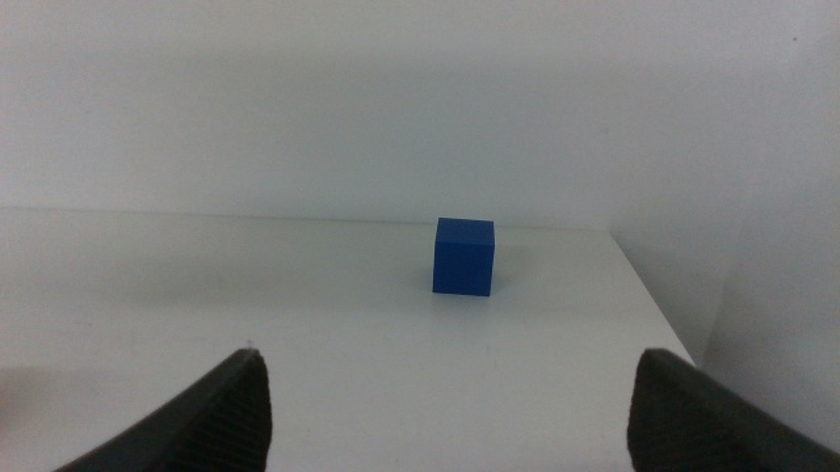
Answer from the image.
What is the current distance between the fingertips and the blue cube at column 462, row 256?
around 38.1 centimetres
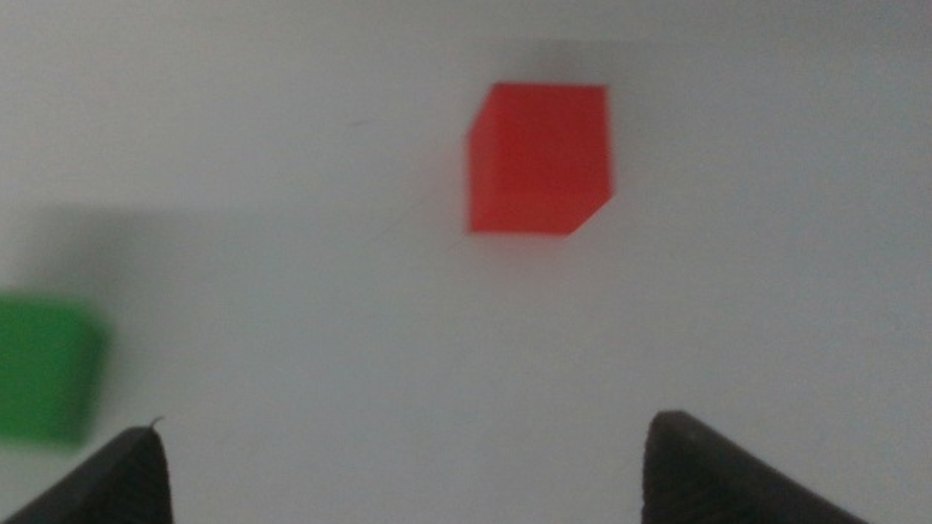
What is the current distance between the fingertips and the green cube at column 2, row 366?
around 21.5 centimetres
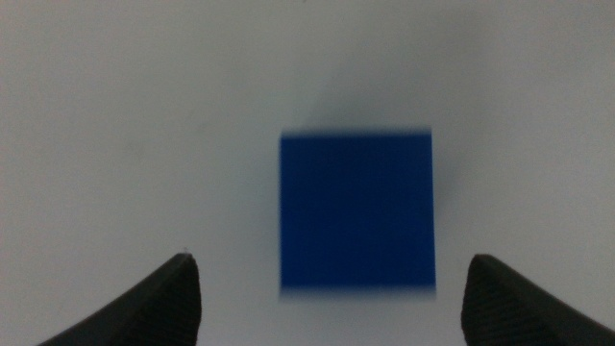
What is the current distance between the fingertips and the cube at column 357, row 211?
around 2.9 centimetres
